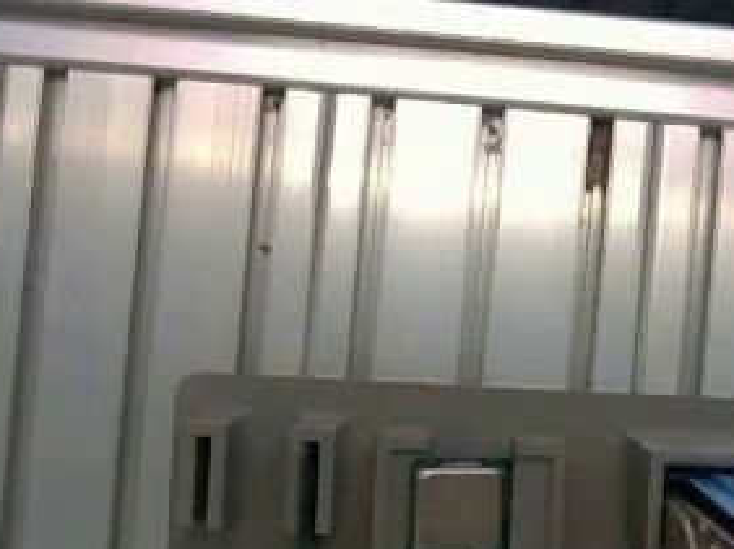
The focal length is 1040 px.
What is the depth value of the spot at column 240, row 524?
368 mm.
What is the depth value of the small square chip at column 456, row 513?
352 mm.
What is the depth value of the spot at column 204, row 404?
370 mm.
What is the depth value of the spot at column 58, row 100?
392 mm.
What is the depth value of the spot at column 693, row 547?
283 mm.
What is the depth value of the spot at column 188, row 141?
384 mm.
